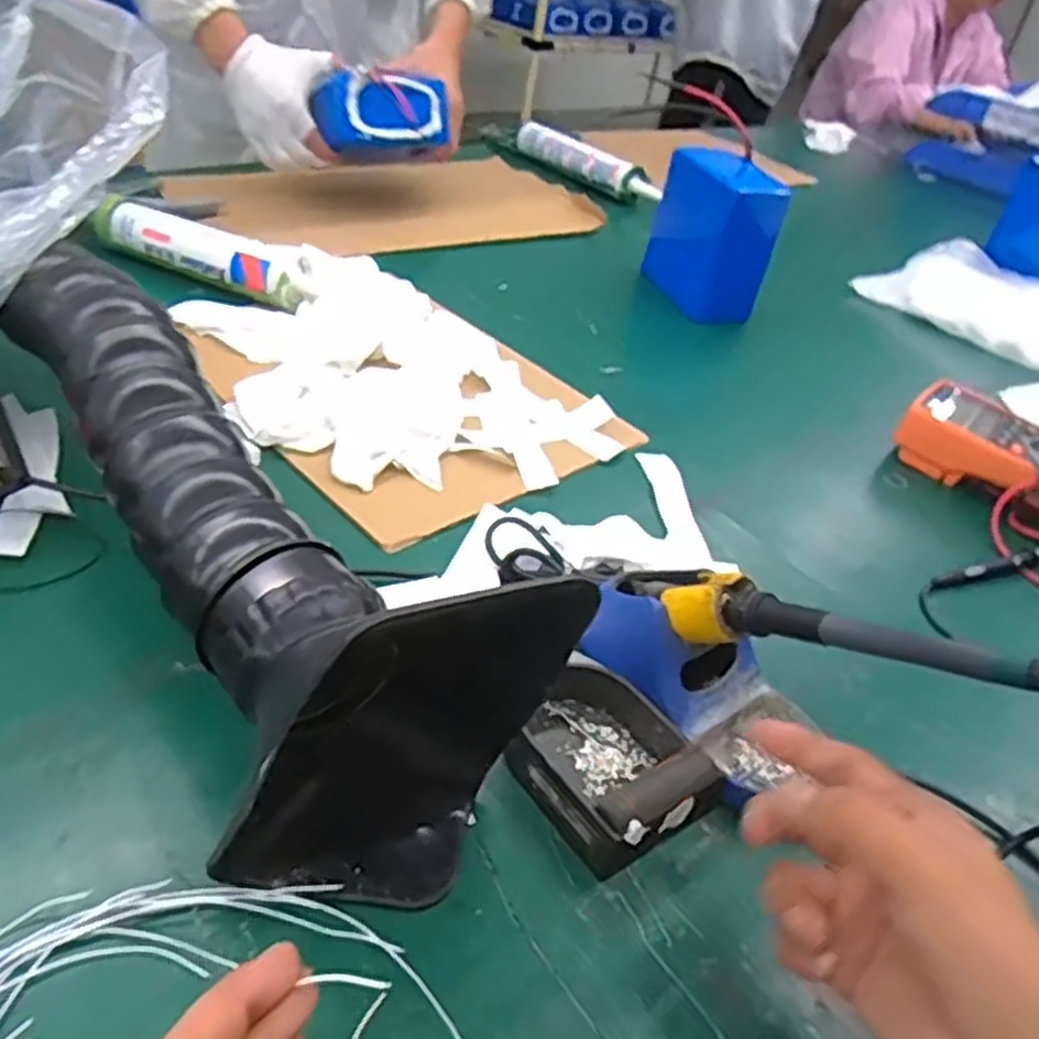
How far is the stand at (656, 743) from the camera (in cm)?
45.0
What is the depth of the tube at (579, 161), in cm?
118.3
